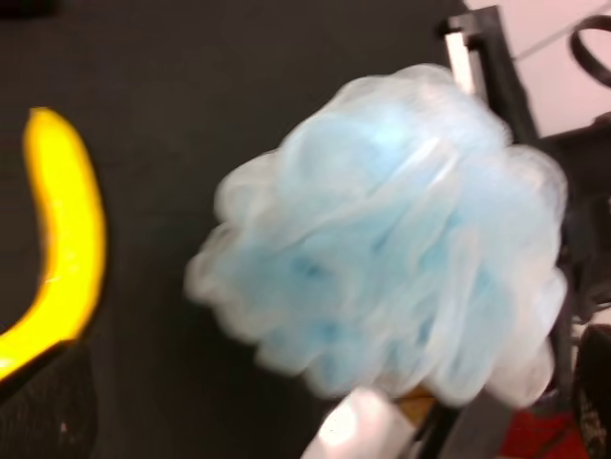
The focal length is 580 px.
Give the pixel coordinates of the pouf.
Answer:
[382, 239]

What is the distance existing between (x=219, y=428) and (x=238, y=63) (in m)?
0.302

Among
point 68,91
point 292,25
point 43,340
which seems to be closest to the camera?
point 43,340

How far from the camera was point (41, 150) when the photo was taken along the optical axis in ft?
1.276

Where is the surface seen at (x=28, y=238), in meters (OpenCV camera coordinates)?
(-0.185, 0.004, 0.382)

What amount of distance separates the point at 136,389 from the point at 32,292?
9.3 cm

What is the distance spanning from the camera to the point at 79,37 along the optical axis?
43.6 centimetres

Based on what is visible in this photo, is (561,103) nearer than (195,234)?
No

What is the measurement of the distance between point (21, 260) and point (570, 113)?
548 millimetres

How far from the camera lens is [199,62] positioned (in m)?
0.487

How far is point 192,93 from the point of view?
47.6 cm

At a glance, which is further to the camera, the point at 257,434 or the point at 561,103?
the point at 561,103

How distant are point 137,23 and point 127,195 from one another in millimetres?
145

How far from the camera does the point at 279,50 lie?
54.0 centimetres

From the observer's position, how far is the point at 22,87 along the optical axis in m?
0.404

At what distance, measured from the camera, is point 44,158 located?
0.388 m

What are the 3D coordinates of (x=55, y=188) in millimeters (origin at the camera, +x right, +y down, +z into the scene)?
(-169, -29, 387)

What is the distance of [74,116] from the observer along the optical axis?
0.417 meters
